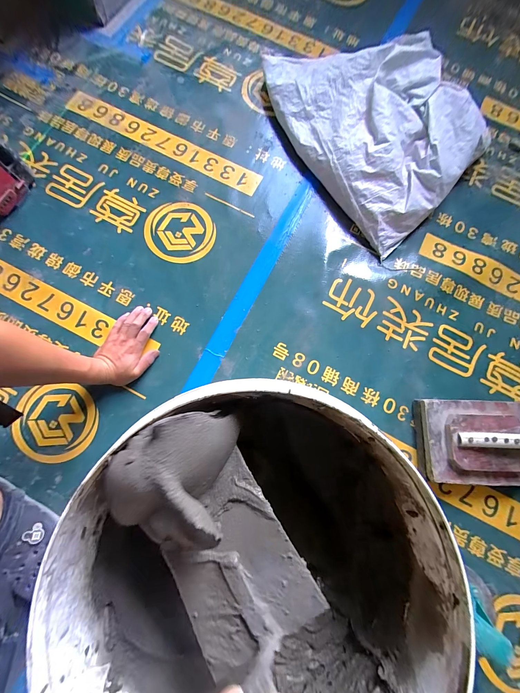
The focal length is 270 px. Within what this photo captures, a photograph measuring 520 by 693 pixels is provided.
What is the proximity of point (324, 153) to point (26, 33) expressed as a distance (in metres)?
0.814

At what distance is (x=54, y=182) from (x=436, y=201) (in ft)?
2.978

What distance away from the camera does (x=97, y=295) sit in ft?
2.005

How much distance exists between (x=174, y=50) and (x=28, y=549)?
1.170 m

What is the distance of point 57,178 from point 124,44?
42.9 cm

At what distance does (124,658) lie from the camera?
0.776 ft

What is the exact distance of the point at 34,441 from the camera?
0.545m

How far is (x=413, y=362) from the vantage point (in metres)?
0.597

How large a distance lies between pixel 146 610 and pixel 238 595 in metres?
0.134

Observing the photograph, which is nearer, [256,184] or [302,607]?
[302,607]

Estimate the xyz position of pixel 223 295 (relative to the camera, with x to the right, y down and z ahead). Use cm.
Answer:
(-8.3, -11.6, 61.2)

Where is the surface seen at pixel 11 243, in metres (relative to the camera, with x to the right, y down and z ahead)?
(-0.569, -0.236, 0.620)

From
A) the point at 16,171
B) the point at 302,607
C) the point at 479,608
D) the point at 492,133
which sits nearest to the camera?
the point at 302,607

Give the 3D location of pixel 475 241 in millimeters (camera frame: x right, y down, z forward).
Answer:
(530, -258, 666)

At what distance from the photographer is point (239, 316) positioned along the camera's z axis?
0.608 m

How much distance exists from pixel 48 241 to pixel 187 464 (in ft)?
2.268

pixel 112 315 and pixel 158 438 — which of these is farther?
pixel 112 315

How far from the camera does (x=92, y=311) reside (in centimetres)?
59.9

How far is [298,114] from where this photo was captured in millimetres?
680

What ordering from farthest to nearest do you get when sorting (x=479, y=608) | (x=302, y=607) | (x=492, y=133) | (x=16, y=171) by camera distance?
(x=492, y=133)
(x=16, y=171)
(x=479, y=608)
(x=302, y=607)

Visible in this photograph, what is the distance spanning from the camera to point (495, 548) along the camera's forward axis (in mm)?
526

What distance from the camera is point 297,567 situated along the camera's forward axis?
0.652ft

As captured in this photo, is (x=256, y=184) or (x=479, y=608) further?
(x=256, y=184)
